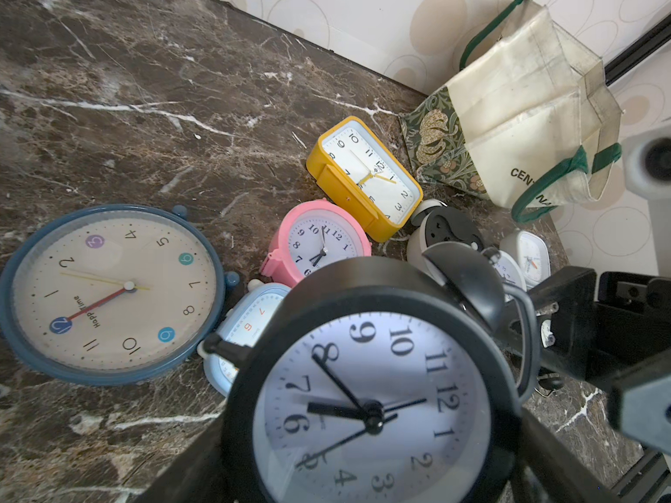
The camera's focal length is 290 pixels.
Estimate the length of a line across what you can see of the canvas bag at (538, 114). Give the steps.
Physical size ≈ 31.8 cm
Edge pixels: (467, 192), (595, 54)
Size in the image = √((595 − 467)² + (192 − 54)²) = 188 px
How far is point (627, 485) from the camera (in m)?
0.489
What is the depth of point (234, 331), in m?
0.233
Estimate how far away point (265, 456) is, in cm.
7.9
